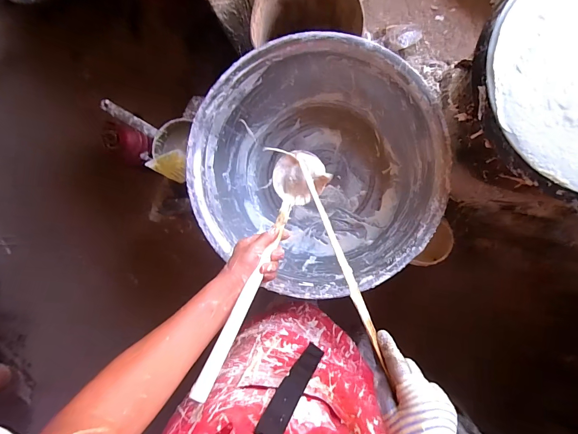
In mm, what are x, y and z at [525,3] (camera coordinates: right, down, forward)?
(347, -314, 461)

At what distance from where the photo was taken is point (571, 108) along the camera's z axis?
17.51 inches

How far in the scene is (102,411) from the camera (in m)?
0.342

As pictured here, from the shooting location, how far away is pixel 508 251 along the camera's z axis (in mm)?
1266

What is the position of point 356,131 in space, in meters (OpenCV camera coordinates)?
(0.169, -0.212, 0.804)

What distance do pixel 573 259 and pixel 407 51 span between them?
960 mm

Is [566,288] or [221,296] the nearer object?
[221,296]

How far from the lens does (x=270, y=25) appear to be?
1003 millimetres

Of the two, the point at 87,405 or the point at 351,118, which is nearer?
the point at 87,405

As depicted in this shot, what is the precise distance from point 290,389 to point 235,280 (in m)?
0.160

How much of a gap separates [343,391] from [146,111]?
153.9 cm

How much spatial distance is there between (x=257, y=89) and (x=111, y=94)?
1.126m

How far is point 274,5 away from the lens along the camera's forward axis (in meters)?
0.958

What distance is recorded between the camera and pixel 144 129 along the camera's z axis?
91.3cm

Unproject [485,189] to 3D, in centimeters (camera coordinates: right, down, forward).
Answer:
(42.6, -5.9, 68.4)

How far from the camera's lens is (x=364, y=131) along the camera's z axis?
79.9cm

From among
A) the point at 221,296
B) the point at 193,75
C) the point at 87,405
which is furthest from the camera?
the point at 193,75

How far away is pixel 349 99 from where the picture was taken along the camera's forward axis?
787mm

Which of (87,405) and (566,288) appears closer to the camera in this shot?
(87,405)

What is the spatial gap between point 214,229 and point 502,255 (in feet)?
3.922

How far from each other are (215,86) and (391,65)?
0.360 m

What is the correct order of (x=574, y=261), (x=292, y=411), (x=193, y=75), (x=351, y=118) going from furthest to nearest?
(x=193, y=75) → (x=574, y=261) → (x=351, y=118) → (x=292, y=411)

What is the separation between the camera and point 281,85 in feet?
2.539
